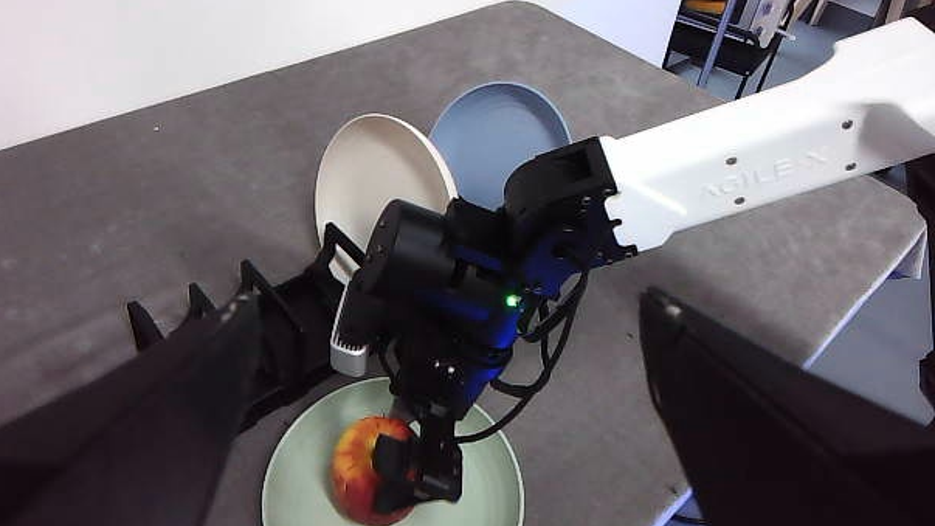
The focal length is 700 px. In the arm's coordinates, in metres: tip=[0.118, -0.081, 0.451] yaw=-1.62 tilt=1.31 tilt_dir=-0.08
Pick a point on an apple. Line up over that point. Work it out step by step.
Apple: pixel (354, 477)
Going straight down, the gripper lands: below the picture
Gap right in the picture ≈ -0.032 m
Gap up in the picture ≈ 0.192 m
Picture right, in the arm's axes = (cos(yaw), sin(yaw)) = (cos(-1.62), sin(-1.62)) = (-0.049, -0.999)
Picture up, in the arm's axes = (-sin(yaw), cos(yaw)) = (0.999, -0.049)
Move = gap right × picture right + gap up × picture up = -0.032 × (-0.049, -0.999) + 0.192 × (0.999, -0.049) = (0.193, 0.023) m
New position = tip + move = (0.118, -0.081) + (0.193, 0.023) = (0.311, -0.058) m
Length of the move = √(0.193² + 0.023²) = 0.194 m
Lined up before the move (within 0.02 m)? 0.194 ≥ 0.02, so no
